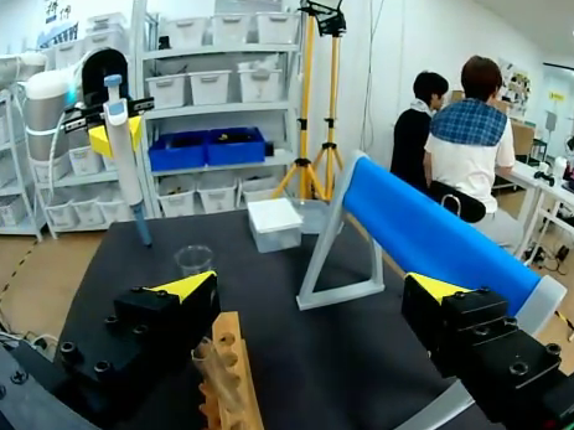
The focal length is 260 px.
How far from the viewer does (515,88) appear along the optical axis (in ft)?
8.726

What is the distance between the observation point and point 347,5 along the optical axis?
184.6 centimetres

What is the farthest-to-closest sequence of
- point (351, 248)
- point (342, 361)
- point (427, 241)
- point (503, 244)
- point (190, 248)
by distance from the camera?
point (503, 244) > point (351, 248) > point (190, 248) > point (342, 361) > point (427, 241)

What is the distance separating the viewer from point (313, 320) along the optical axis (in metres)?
0.416

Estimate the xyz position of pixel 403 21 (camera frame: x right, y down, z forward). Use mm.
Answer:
(1205, -2035, 2011)

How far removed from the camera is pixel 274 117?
89.86 inches

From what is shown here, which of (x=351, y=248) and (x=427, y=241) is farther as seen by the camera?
(x=351, y=248)

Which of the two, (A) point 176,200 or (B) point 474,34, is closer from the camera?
(A) point 176,200

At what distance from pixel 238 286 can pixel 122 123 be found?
1.208ft

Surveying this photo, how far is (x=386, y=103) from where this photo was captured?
2.430 m

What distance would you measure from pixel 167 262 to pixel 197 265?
15.0cm

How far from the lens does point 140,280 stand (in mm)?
484

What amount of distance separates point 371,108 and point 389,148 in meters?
0.519

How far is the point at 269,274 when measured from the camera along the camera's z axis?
0.520 meters

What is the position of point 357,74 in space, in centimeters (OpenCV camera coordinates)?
(67.2, -135.6, 221.7)

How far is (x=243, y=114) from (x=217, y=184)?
669mm

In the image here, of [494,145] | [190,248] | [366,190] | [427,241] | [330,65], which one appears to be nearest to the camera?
[427,241]

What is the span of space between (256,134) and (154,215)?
3.429 feet

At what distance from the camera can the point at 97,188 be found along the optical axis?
6.195 feet

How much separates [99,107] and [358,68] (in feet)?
8.204

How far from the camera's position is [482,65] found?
0.770 m

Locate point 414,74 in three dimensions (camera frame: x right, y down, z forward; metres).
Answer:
(1.395, -1.529, 2.337)

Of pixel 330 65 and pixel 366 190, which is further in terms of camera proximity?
pixel 330 65
